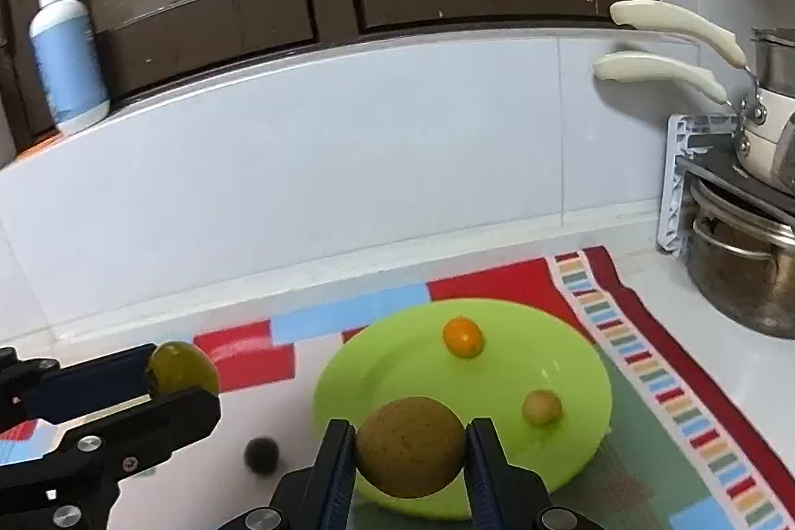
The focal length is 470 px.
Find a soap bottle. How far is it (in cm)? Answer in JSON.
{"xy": [67, 53], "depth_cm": 28.7}
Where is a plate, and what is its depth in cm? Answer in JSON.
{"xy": [584, 385], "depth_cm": 32.0}
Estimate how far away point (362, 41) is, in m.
0.397
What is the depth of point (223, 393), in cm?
38.8
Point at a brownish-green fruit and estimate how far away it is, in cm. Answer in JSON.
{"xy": [411, 447], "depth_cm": 10.8}
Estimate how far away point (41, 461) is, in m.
0.083
